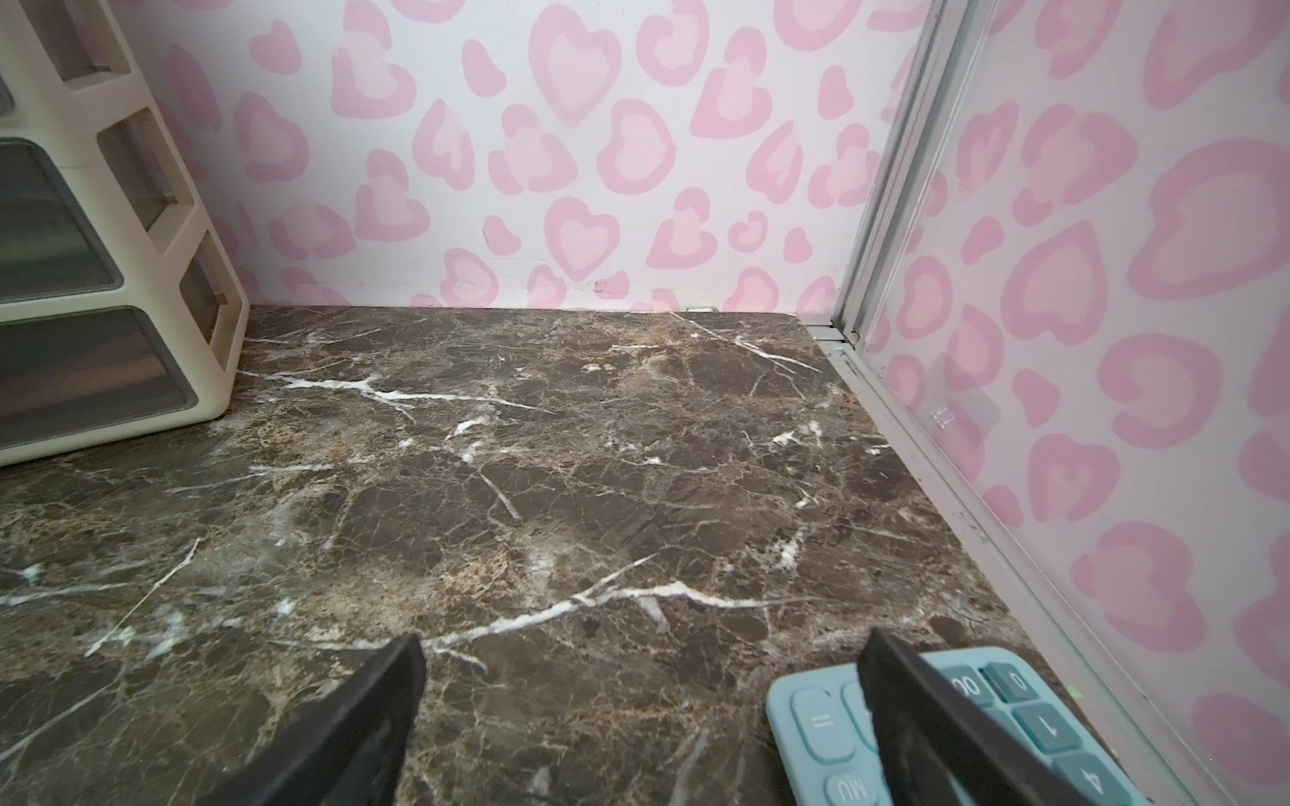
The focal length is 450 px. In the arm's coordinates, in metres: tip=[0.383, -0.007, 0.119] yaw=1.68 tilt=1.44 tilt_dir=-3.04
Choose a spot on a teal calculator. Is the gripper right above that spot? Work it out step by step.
Teal calculator: pixel (978, 733)
Going straight down, the gripper lands: below the image
Gap right in the image ≈ 0.049 m
Gap up in the image ≈ -0.019 m (measured in the arm's xy plane; from this camera angle, the point appears above the landing spot)
Image right, in the arm's axes = (cos(yaw), sin(yaw)) = (cos(1.68), sin(1.68)) = (-0.109, 0.994)
Image up, in the arm's axes = (-sin(yaw), cos(yaw)) = (-0.994, -0.109)
Move = gap right × image right + gap up × image up = 0.049 × (-0.109, 0.994) + (-0.019) × (-0.994, -0.109) = (0.014, 0.051) m
New position = tip + move = (0.383, -0.007) + (0.014, 0.051) = (0.397, 0.044) m
Distance to move = √(0.014² + 0.051²) = 0.053 m
Lined up (within 0.02 m)? 0.053 ≥ 0.02, so no
